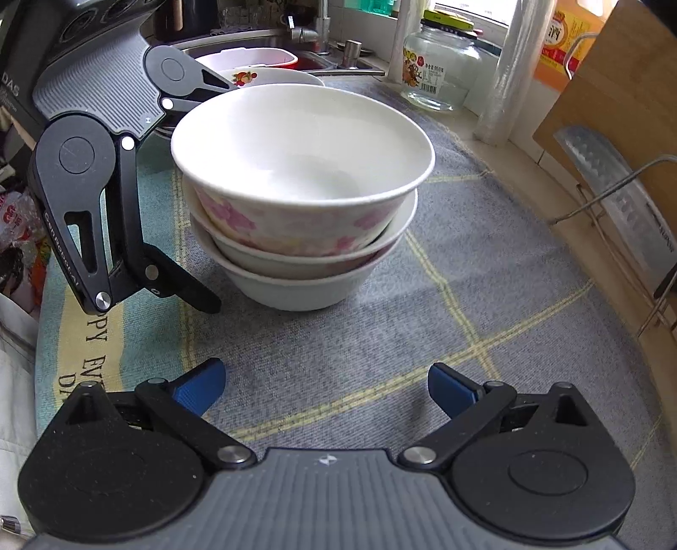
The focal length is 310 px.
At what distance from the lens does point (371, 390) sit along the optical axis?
0.496 feet

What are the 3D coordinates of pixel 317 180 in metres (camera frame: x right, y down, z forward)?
(-0.007, -0.061, 0.166)

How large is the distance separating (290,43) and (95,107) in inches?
24.58

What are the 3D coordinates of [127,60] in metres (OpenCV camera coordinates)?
(-0.099, -0.113, 0.098)

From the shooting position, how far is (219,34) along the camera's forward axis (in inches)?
27.46

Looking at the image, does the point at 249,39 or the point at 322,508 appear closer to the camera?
the point at 322,508

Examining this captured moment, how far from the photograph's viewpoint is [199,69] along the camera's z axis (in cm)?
14.1

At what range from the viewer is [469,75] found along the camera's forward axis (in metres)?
0.32

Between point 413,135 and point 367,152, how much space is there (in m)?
0.03

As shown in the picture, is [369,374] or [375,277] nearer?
[369,374]

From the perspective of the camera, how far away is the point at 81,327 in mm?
152

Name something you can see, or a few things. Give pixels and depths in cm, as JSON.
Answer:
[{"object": "top bowl", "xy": [303, 169], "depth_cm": 16.5}]

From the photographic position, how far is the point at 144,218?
207mm

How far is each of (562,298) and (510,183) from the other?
0.484 feet

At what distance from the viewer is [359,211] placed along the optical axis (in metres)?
0.09

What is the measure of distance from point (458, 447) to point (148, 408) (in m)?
0.08

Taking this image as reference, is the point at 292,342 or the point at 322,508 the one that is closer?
the point at 322,508

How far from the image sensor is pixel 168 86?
0.12 metres
